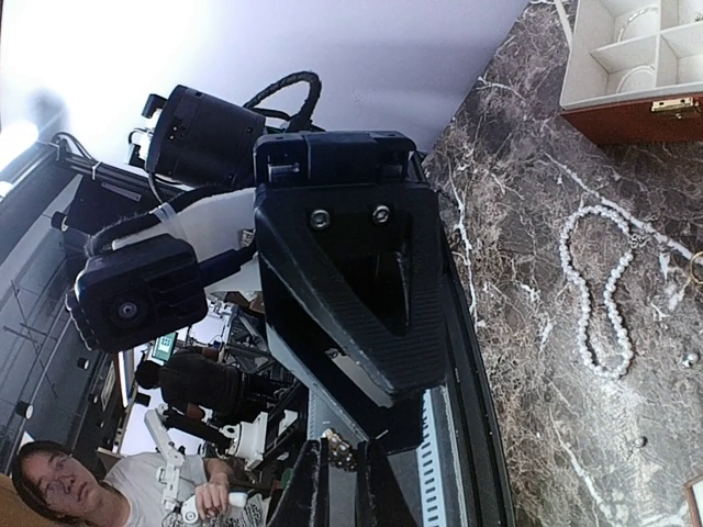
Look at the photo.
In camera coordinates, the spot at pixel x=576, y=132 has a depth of 31.9 cm.
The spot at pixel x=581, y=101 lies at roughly 24.3 cm from the camera.
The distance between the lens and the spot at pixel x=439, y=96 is 61.2 cm.
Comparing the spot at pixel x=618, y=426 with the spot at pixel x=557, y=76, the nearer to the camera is the spot at pixel x=618, y=426.
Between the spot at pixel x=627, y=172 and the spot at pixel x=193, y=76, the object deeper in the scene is the spot at pixel x=193, y=76.
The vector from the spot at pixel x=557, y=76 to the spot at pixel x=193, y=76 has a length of 57.6 cm.
